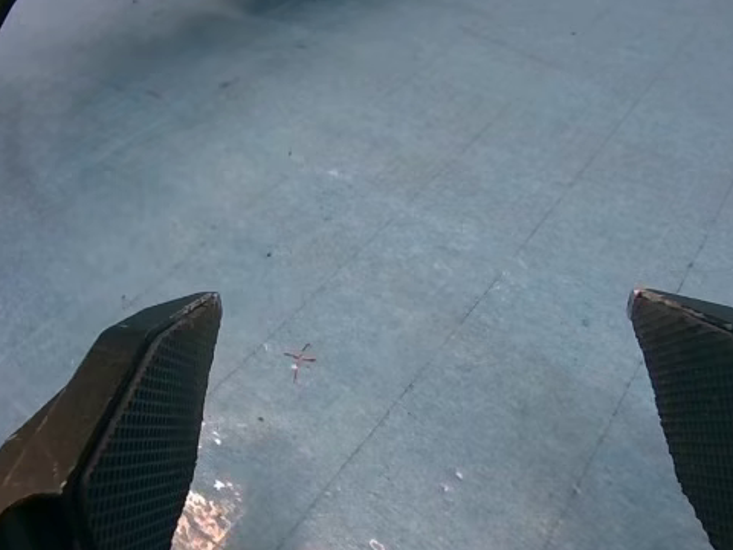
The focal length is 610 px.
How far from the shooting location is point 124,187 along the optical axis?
0.180m

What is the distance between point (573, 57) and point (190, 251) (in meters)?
0.159

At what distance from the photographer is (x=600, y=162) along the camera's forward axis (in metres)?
0.177

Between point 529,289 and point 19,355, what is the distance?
0.124 meters

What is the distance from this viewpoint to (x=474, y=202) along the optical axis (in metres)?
0.173

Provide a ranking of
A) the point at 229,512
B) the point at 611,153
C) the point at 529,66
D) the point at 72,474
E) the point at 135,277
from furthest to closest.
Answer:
the point at 529,66 → the point at 611,153 → the point at 135,277 → the point at 229,512 → the point at 72,474

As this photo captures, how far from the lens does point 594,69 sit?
8.47 inches

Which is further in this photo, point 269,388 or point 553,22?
point 553,22

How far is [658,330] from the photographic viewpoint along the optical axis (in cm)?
9.3

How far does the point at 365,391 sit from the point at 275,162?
0.088m

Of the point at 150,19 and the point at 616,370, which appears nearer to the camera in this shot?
the point at 616,370

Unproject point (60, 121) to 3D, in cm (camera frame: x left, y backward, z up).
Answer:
(10.5, -20.1, 5.3)

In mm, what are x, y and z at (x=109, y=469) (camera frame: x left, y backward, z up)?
(28, -65, -21)

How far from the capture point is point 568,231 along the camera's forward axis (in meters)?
0.160

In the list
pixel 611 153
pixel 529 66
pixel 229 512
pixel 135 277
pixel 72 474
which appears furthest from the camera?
pixel 529 66

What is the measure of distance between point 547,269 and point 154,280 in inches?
3.97

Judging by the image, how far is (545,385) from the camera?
0.130 meters

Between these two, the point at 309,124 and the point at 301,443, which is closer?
the point at 301,443

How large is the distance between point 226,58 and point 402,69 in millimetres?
68

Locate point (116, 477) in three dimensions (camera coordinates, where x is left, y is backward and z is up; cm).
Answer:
(2.8, -6.7, -2.2)

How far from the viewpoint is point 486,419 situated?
0.126 metres

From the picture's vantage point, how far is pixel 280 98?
0.212 m

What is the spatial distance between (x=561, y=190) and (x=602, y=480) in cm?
8.4
